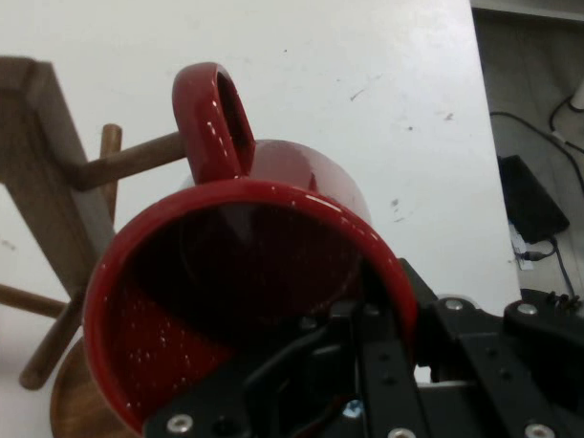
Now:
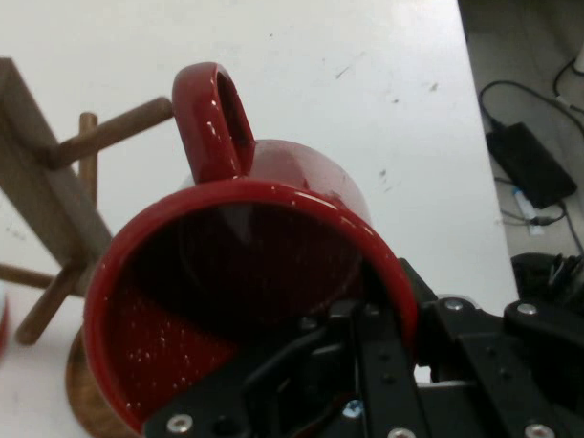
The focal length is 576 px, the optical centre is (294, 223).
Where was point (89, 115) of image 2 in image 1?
[113, 127]
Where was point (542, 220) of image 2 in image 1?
[533, 255]
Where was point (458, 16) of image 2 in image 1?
[475, 46]
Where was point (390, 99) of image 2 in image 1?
[404, 126]
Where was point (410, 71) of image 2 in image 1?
[426, 98]
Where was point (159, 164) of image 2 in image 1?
[162, 176]
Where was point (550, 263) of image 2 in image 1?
[543, 300]
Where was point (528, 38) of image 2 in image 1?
[526, 72]
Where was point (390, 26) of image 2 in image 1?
[406, 51]
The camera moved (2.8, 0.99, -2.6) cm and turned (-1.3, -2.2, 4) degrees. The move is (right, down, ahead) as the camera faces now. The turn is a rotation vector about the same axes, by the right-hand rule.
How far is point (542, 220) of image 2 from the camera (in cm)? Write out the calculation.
In image 1: (533, 255)
Lens distortion: small
Corrected for the turn = (533, 255) rotated by (1.3, 2.2, -4) degrees = (560, 225)
Parallax in x = 560 - 542 = 18 px
Pixels from centre = 560 - 294 = 266 px
Depth = (focal length · move right - pixels from centre · move ahead) / parallax = (576 · 2.8 - 266 · (-2.6)) / 18 = (1612.8 - (-691.6)) / 18 = 2304.4 / 18 = 128.0 cm
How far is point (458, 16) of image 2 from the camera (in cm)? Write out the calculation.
In image 1: (475, 46)
Lens distortion: small
Corrected for the turn = (475, 46) rotated by (1.3, 2.2, -4) degrees = (487, 16)
Parallax in x = 487 - 458 = 29 px
Pixels from centre = 487 - 294 = 193 px
Depth = (focal length · move right - pixels from centre · move ahead) / parallax = (576 · 2.8 - 193 · (-2.6)) / 29 = (1612.8 - (-501.8)) / 29 = 2114.6 / 29 = 72.9 cm
